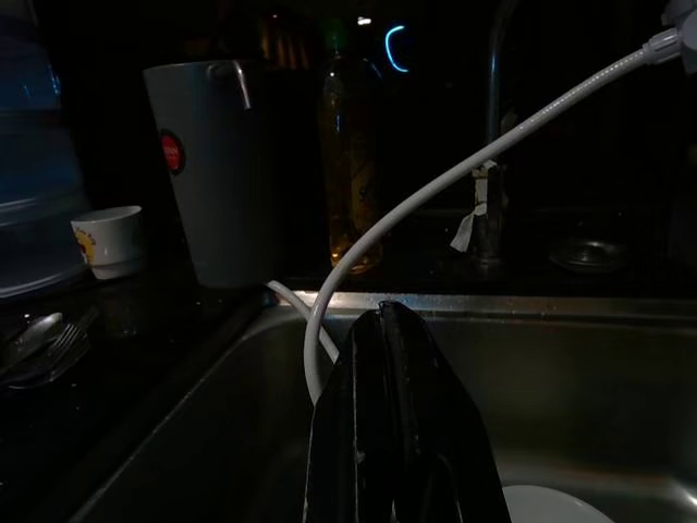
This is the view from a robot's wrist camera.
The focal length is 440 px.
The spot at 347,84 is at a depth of 44.9 centimetres.
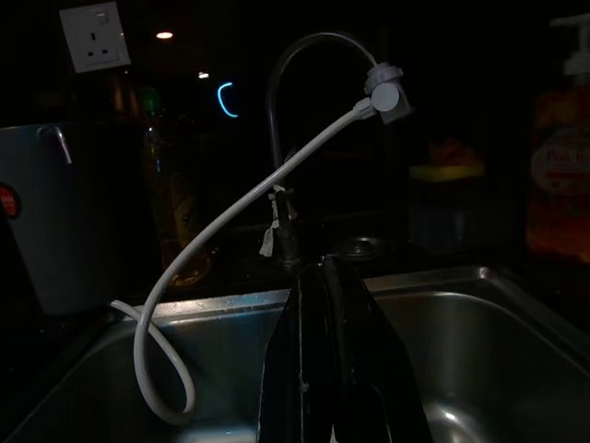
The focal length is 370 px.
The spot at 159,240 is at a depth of 50.0 centimetres.
